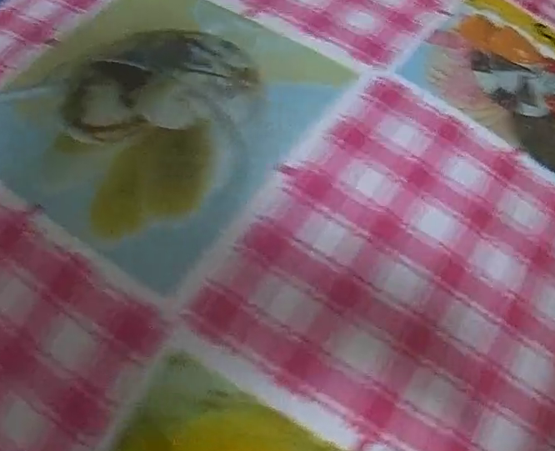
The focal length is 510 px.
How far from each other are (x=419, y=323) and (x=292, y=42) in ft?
0.404

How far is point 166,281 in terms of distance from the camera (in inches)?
5.75

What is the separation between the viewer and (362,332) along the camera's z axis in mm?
145

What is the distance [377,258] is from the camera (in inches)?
6.22

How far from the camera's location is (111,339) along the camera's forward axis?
0.445 ft

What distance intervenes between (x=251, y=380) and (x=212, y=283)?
3.1cm

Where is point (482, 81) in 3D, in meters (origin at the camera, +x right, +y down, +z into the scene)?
(0.085, -0.066, 0.204)

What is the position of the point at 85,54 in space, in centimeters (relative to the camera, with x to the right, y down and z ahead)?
(-7.8, -7.0, 18.8)

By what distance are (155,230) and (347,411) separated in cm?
7.8

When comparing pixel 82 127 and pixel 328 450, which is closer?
pixel 328 450

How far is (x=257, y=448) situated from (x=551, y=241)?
0.127 m

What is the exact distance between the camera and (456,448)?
131 mm

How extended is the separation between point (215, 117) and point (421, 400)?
4.57 inches

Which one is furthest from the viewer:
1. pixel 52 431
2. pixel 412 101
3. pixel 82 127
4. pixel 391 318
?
pixel 412 101

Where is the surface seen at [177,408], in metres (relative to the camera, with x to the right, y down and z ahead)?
(-0.028, 0.047, 0.128)

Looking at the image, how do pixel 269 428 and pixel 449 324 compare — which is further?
pixel 449 324

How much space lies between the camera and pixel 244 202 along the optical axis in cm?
16.2

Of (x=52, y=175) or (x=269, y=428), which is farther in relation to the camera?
(x=52, y=175)

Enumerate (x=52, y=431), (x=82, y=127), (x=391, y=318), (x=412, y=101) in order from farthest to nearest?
(x=412, y=101), (x=82, y=127), (x=391, y=318), (x=52, y=431)

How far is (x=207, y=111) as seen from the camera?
179 mm

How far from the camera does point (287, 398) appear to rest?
13.3cm

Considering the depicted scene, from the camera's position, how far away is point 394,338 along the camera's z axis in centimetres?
14.6

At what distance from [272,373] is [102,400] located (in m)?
0.048
